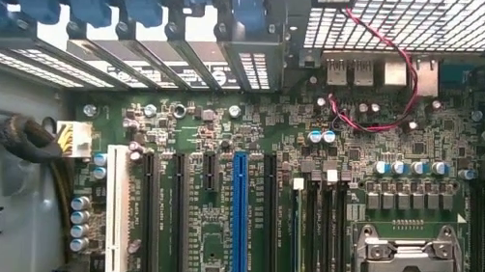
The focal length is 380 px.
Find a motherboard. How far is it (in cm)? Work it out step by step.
Location: (219, 203)
Edge pixels: (72, 234), (473, 203)
Size in pixels = sqrt((473 - 72)^2 + (234 - 203)^2) = 402 px
True size ≈ 27.5 cm
Distance = focal length * true size / size in pixels = 380 * 27.5 / 402 = 26.0 cm
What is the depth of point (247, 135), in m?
0.265
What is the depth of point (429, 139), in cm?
26.8
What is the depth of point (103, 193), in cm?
25.7
